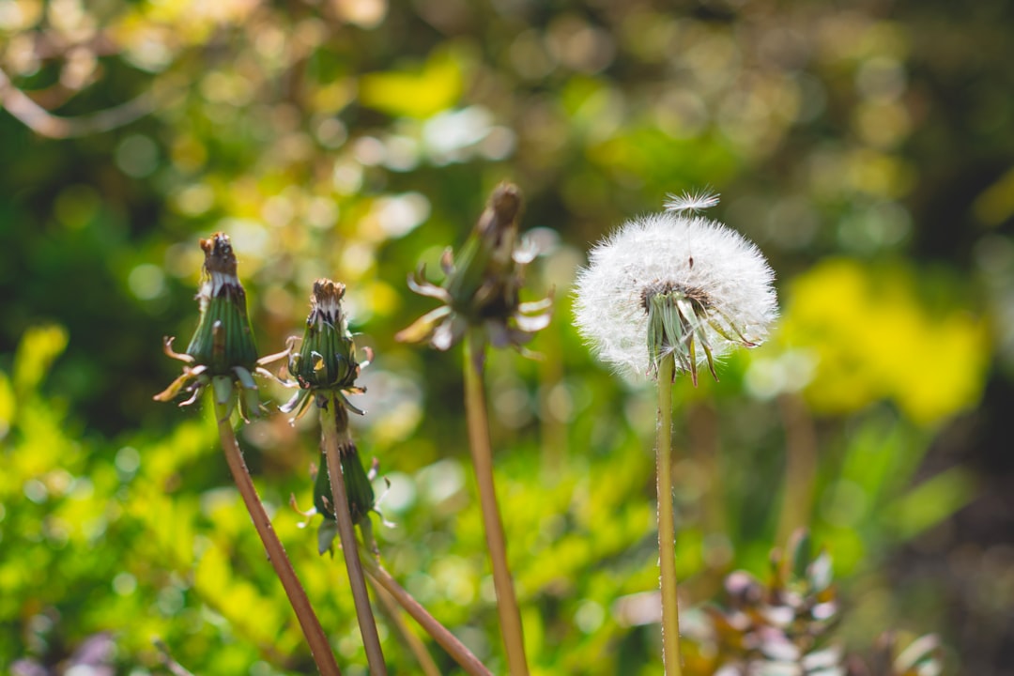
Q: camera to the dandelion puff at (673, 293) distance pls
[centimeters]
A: 27.4 cm.
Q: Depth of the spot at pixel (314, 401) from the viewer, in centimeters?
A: 27.0 cm.
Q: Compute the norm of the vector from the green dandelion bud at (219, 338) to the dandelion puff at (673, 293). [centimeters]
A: 8.8 cm.
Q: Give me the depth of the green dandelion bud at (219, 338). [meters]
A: 0.264 m.
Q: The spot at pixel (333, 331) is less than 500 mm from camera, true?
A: Yes.
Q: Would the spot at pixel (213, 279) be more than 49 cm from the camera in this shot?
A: No.
